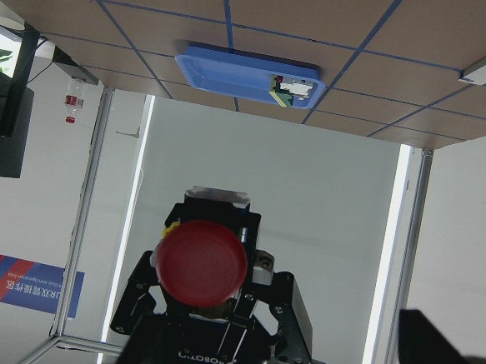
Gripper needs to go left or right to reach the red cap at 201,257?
I'm going with left.

